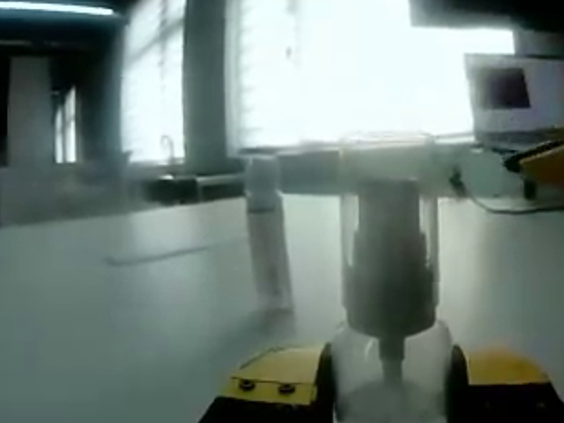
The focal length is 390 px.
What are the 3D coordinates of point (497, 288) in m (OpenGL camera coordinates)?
(0.175, -0.068, -0.283)

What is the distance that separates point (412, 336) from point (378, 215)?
30mm

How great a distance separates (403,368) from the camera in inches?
3.35

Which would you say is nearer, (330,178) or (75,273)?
(75,273)

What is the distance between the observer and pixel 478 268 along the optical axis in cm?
34.4

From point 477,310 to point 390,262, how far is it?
20.8 cm

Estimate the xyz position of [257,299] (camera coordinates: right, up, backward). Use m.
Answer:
(-0.024, -0.077, -0.340)

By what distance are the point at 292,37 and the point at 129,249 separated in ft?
5.429

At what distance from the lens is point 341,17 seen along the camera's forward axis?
64.94 inches

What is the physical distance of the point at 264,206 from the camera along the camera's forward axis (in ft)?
0.968

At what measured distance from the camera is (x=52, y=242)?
2.233 feet

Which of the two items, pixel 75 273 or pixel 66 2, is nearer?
pixel 75 273

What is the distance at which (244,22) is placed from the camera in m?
2.216

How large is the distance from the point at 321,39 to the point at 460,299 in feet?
5.683

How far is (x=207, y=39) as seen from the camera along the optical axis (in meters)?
2.496

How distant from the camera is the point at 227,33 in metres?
2.316

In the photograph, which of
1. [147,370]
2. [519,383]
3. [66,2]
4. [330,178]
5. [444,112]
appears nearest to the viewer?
[519,383]

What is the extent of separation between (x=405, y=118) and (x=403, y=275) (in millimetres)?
1508

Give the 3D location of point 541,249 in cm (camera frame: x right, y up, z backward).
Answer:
(28.5, -4.9, -36.4)

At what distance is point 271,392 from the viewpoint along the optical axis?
8.8cm

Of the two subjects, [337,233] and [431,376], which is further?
[337,233]

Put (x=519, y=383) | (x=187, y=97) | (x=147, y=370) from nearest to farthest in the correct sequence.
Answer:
1. (x=519, y=383)
2. (x=147, y=370)
3. (x=187, y=97)

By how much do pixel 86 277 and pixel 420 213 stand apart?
0.452 m
